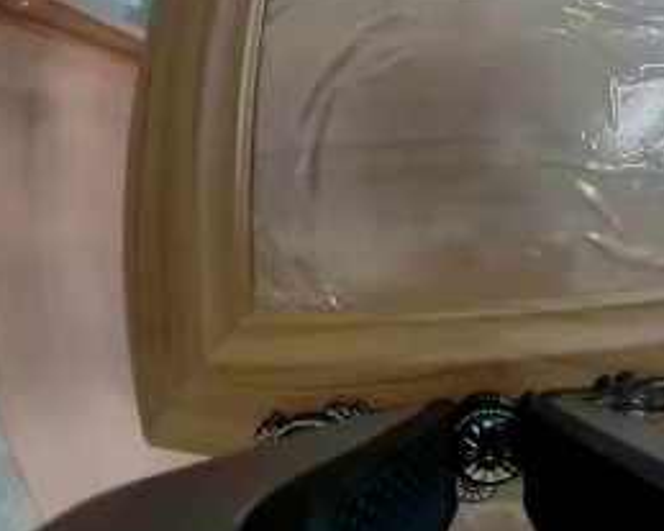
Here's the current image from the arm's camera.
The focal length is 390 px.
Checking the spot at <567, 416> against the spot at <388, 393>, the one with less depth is the spot at <567, 416>.
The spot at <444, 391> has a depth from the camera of five inches.
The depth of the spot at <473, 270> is five inches.
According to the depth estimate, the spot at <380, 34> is five inches from the camera.
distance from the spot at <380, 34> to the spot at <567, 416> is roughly five inches
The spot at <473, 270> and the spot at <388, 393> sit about two inches from each other.
